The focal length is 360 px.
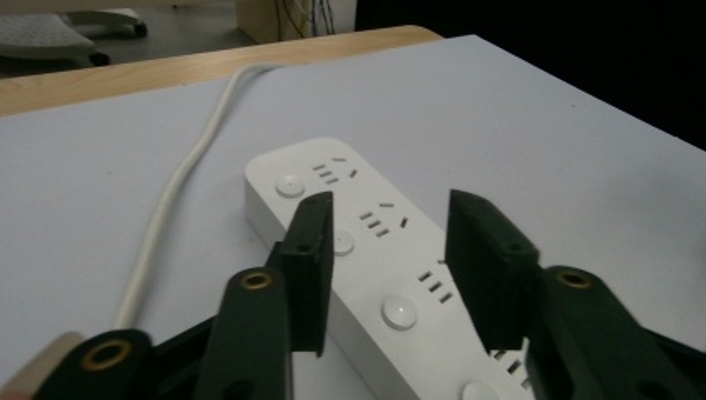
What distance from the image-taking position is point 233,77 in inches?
11.11

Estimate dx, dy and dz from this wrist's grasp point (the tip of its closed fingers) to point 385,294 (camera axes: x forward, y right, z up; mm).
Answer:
(37, 4, -32)

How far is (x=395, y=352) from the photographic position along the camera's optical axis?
13.3cm

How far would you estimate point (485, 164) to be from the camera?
0.916 feet

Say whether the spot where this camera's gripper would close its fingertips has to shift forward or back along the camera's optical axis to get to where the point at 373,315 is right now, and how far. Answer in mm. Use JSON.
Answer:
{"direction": "forward", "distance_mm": 29}

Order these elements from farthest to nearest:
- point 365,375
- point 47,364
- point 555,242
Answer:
point 555,242 > point 365,375 > point 47,364

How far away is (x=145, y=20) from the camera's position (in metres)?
1.735

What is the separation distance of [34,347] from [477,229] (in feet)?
0.574

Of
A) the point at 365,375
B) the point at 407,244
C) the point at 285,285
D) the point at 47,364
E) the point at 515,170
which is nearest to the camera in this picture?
the point at 285,285

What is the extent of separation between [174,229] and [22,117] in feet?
0.486

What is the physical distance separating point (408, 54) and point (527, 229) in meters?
0.254

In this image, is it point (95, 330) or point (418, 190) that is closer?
point (95, 330)

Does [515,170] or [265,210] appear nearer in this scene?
[265,210]

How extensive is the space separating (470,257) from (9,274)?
0.200 meters

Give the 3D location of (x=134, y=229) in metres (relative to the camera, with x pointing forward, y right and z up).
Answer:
(0.189, -0.115, -0.015)

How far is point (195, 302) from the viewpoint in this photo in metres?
0.167

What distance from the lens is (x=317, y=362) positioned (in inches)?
6.14

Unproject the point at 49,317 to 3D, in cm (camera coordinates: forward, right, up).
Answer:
(15.2, -12.9, -5.0)

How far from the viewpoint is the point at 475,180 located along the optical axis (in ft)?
0.862

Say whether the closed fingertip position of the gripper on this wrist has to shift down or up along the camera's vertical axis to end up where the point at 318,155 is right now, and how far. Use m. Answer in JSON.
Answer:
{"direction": "up", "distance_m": 0.033}

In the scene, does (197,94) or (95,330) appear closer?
(95,330)

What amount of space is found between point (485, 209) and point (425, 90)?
282 mm

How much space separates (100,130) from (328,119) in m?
0.158

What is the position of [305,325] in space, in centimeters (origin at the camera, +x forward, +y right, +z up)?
(7.7, -1.0, -2.7)

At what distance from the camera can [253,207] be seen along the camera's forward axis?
0.623 feet

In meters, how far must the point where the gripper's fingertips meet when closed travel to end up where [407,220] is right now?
0.070

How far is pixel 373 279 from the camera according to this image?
0.154 meters
